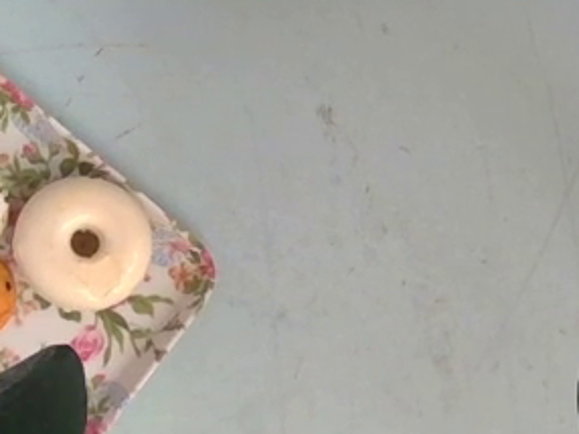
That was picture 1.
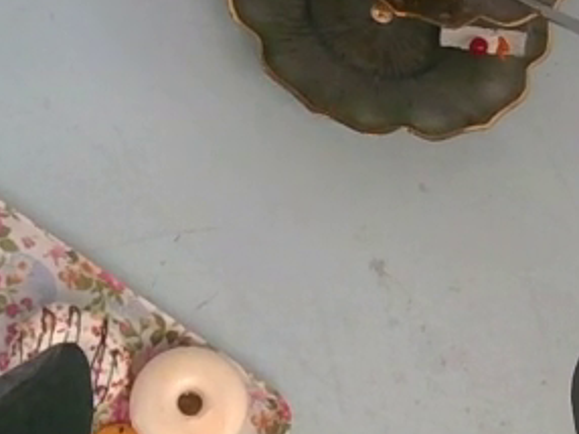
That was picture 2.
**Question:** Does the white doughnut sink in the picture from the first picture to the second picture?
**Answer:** yes

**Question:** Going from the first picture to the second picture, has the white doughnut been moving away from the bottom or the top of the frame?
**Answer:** the top

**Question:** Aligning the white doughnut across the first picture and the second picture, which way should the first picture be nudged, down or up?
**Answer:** down

